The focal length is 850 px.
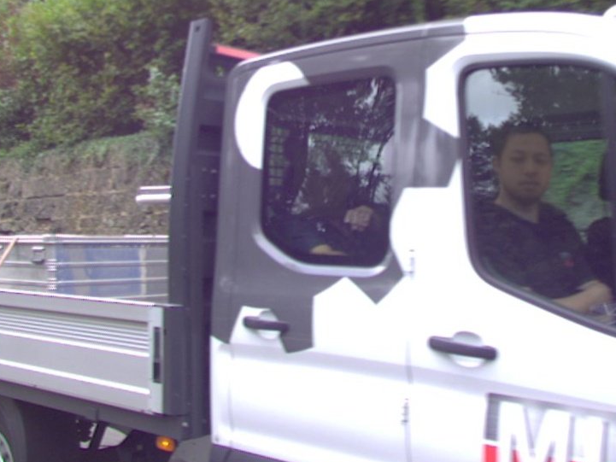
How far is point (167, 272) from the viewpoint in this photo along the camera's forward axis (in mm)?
3394

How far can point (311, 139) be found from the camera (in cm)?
295

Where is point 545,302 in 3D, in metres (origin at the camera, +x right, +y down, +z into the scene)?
(0.68, 0.20, 2.39)

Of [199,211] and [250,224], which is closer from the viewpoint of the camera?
[250,224]

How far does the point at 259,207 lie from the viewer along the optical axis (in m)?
3.12

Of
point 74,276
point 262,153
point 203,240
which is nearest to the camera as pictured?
point 262,153

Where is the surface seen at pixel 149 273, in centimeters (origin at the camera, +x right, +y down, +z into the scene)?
(-63, 17, 345)

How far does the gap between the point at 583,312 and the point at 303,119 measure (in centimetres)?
121

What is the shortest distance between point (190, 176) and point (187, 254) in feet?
1.10

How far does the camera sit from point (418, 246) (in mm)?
2617

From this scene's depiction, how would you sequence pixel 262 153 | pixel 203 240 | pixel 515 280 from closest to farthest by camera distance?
pixel 515 280 < pixel 262 153 < pixel 203 240

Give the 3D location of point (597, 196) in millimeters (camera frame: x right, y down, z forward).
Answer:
(1367, -157, 3933)

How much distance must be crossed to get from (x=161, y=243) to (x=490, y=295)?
4.92 feet

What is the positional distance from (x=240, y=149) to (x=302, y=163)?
0.35 metres

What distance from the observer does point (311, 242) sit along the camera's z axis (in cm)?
293

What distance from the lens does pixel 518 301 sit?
238 cm

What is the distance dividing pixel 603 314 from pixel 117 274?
2024 millimetres

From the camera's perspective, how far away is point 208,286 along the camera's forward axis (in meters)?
3.21

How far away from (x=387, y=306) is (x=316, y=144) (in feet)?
4.49

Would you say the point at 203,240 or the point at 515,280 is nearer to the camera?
the point at 515,280

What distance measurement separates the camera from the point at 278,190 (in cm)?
315

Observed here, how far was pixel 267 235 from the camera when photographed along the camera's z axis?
10.2ft

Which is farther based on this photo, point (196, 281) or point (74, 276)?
point (74, 276)
